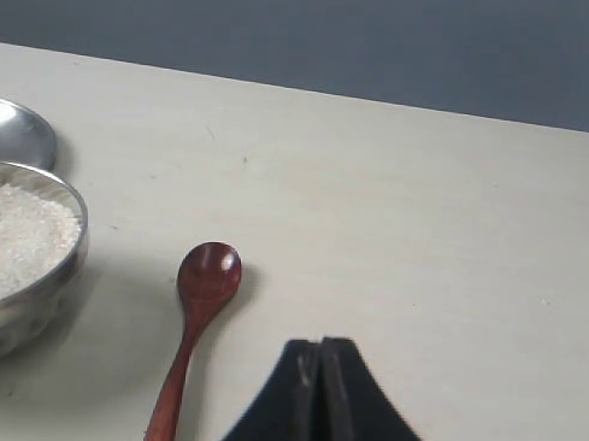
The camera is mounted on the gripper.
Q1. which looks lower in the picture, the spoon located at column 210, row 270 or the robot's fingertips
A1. The robot's fingertips are lower in the picture.

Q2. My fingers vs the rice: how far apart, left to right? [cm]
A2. 17.4 cm to the left to line up with the rice.

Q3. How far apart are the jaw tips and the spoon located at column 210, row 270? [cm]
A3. Estimated at 26.7 cm.

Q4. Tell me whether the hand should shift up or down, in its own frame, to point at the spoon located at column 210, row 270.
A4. To aim directly at the spoon located at column 210, row 270, the end effector must shift, in its own frame, down.

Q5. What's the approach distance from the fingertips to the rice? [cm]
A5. Roughly 21.0 cm ahead of the tips.

